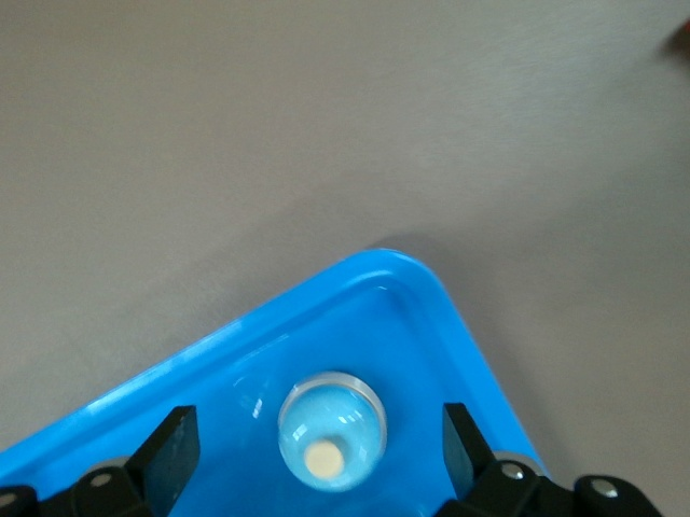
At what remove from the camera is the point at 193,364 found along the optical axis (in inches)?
9.12

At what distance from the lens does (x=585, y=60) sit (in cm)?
22.6

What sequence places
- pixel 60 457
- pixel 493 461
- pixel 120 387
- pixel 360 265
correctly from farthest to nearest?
pixel 60 457
pixel 120 387
pixel 360 265
pixel 493 461

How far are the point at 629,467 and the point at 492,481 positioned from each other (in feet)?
0.680

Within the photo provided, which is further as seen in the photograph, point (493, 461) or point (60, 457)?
point (60, 457)

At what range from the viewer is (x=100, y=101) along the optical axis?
0.847ft

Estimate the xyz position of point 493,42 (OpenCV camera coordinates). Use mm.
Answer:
(81, -122, 231)

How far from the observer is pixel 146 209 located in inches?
10.29

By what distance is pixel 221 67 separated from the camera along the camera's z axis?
0.248 metres

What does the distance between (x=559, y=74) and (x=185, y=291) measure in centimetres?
25.4

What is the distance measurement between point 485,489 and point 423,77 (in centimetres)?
21.1

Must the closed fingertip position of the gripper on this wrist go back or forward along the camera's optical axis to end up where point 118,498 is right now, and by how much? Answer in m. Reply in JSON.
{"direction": "back", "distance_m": 0.068}

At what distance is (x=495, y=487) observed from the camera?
9.8 cm

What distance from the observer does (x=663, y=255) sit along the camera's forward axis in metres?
0.232

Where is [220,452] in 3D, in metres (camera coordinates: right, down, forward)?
(-0.082, 0.125, 0.269)

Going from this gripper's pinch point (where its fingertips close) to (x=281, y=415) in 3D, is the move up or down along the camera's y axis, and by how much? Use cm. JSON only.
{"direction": "down", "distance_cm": 3.1}

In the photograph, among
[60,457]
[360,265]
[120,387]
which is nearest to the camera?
[360,265]

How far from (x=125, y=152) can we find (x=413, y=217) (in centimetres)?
18.3

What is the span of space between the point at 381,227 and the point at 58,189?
0.209 meters

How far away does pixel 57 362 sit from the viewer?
27.9 cm

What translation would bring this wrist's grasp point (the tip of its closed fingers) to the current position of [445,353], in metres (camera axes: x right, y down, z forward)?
(0.063, -0.010, 0.058)

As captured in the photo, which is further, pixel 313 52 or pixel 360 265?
pixel 313 52

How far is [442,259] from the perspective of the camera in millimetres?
245

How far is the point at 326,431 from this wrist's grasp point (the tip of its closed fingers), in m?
0.067

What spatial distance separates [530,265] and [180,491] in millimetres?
205

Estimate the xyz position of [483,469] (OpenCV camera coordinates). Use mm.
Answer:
(36, 56, 111)

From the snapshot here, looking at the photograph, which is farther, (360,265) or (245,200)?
(245,200)
